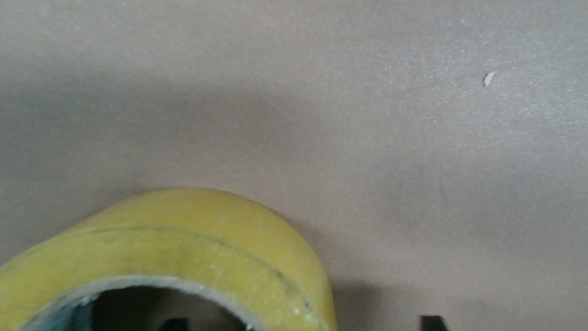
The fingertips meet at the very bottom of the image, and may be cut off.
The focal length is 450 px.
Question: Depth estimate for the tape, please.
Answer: 11.5 cm

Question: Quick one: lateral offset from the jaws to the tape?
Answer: Left: 2.2 cm

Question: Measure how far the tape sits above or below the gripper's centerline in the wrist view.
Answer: Up: 4.5 cm

